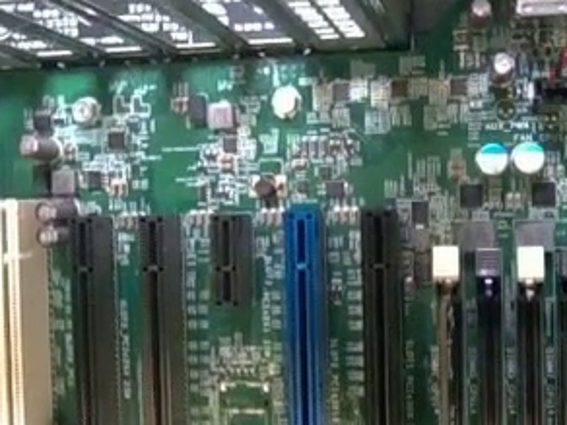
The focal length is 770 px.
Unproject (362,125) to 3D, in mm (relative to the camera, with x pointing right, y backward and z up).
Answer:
(22, -208, 24)

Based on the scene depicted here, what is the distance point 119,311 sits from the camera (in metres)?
0.226

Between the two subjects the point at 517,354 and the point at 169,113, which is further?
the point at 169,113

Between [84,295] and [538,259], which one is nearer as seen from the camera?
[538,259]

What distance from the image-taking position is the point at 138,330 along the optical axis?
0.225 meters

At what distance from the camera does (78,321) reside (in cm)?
21.9

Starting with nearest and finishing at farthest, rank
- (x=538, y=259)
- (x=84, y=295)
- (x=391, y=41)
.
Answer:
(x=538, y=259) → (x=391, y=41) → (x=84, y=295)

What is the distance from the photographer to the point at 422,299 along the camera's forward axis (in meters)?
0.203

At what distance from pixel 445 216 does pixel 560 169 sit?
0.033 meters

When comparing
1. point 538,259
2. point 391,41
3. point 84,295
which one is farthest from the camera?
point 84,295

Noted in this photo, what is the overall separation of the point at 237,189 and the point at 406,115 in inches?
2.02

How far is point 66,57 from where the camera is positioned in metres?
0.224

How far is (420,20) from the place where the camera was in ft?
0.667

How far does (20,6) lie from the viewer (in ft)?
0.569

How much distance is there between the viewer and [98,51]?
0.217 meters

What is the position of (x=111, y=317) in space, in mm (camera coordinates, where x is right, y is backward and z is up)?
(-48, -223, -30)

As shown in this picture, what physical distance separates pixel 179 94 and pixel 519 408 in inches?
5.01

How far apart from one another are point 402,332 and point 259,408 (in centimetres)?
4.7

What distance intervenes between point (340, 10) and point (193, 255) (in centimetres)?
8.6

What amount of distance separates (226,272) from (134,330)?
36mm

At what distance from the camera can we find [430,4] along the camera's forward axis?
202 mm

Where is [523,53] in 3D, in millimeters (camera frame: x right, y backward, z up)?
(63, -196, 42)

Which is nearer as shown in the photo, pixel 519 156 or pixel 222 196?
pixel 519 156
